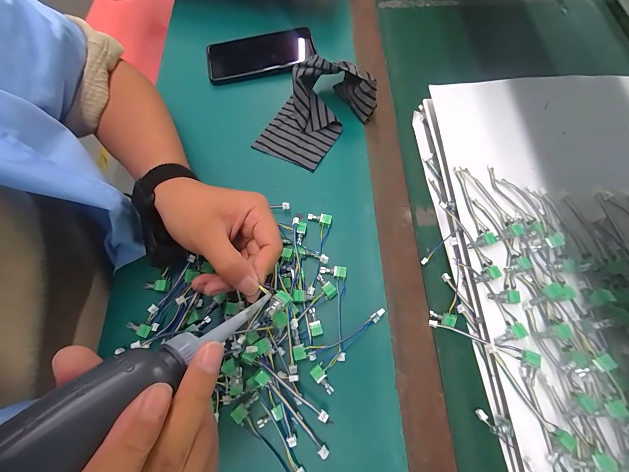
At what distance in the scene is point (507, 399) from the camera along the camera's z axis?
27.2 cm

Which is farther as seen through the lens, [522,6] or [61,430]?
[522,6]

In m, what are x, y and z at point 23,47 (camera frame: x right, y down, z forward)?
(-0.250, -0.162, 0.254)

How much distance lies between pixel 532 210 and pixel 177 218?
348 mm

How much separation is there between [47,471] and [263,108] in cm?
41.0

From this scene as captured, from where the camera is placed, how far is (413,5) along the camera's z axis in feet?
1.724

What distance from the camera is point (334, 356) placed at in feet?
0.955

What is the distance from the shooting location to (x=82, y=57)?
1.010ft

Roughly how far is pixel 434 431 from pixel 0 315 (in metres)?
0.393

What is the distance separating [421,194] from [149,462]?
0.365 m

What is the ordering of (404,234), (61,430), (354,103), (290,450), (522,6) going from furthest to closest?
(522,6), (354,103), (404,234), (290,450), (61,430)

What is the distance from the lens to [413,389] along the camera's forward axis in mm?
283

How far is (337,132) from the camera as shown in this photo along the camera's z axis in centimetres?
40.1

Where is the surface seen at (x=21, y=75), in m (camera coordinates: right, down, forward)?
(-0.254, -0.140, 0.256)

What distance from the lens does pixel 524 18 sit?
497 mm

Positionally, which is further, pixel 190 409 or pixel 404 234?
pixel 404 234

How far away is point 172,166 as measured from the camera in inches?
11.13

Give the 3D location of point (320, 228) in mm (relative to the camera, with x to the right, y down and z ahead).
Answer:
(7, -8, 350)

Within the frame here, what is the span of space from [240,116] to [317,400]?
0.371 meters

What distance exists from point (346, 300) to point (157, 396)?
0.685 ft

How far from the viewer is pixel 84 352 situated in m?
0.151

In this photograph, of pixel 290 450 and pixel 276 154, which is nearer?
pixel 290 450

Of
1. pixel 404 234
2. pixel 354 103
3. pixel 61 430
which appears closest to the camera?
pixel 61 430
